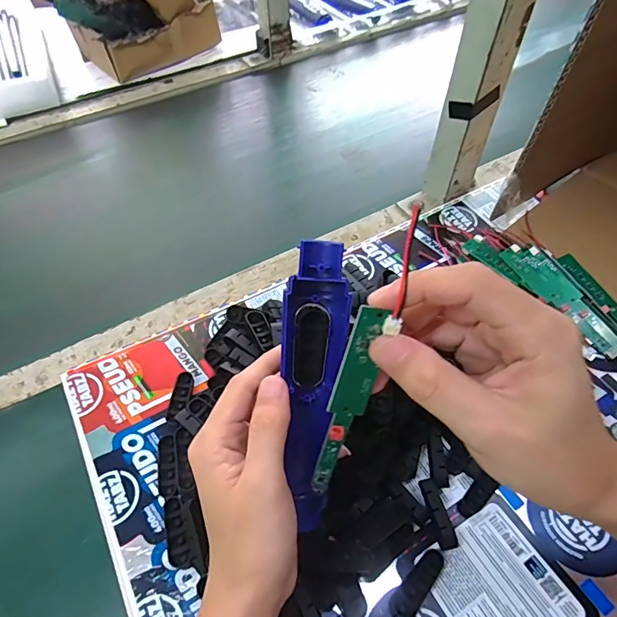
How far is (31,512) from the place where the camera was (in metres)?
0.344

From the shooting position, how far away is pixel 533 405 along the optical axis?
7.17 inches

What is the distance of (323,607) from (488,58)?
1.524 feet

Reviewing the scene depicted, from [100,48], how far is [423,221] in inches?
22.70

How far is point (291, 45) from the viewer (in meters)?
0.783

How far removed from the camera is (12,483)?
0.358 m

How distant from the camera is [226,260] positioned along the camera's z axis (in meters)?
0.808

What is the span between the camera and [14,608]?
30.8 cm

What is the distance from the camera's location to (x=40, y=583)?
1.040ft

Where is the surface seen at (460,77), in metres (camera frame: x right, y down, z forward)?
(0.150, -0.227, 0.434)

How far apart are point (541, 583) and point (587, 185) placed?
46.3cm

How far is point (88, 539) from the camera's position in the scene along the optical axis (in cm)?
33.2

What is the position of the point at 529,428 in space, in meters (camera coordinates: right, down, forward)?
(0.091, 0.050, 0.183)

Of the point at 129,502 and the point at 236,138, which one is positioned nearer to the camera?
the point at 129,502

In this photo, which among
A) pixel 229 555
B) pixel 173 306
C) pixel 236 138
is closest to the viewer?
pixel 229 555

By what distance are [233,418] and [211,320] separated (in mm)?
195

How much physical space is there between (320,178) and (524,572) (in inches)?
24.91

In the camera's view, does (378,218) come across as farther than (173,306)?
Yes

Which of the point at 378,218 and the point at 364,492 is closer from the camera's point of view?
the point at 364,492

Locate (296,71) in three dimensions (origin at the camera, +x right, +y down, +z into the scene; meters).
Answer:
(-0.022, -0.429, 0.799)

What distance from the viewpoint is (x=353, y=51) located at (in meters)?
0.856

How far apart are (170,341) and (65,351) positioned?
107mm

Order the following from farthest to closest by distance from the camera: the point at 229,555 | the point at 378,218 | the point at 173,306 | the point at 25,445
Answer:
the point at 378,218 → the point at 173,306 → the point at 25,445 → the point at 229,555
